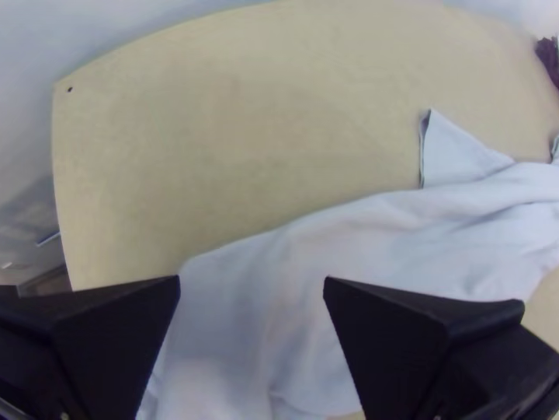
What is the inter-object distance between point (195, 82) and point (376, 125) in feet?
0.52

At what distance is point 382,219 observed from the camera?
19.3 centimetres

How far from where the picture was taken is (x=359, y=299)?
0.08 metres

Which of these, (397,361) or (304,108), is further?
(304,108)

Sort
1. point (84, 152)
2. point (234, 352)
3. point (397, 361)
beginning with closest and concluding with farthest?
point (397, 361) → point (234, 352) → point (84, 152)

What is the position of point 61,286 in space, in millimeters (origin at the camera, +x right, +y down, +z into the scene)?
(-868, 310, 783)

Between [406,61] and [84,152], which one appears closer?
[84,152]

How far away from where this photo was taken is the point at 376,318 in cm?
7.3

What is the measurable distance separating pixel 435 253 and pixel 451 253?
0.02 m

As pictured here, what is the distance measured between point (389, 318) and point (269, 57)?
0.752ft

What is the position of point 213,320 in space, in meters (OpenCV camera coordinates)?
(-0.043, 0.074, 0.166)

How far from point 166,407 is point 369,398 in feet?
0.53

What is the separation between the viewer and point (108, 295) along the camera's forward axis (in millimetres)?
60

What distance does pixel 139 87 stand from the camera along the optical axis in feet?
0.66

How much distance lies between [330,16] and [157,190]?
25.8cm

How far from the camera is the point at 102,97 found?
0.20 m

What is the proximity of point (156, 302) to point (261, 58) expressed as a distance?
0.22 m

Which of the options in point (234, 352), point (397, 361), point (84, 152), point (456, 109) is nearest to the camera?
point (397, 361)

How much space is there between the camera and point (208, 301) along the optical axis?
169 mm

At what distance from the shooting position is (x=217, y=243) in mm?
178

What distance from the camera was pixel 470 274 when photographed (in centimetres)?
19.1

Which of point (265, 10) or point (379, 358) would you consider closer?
point (379, 358)

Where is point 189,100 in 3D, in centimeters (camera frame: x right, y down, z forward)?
(-7.3, -9.1, 20.0)
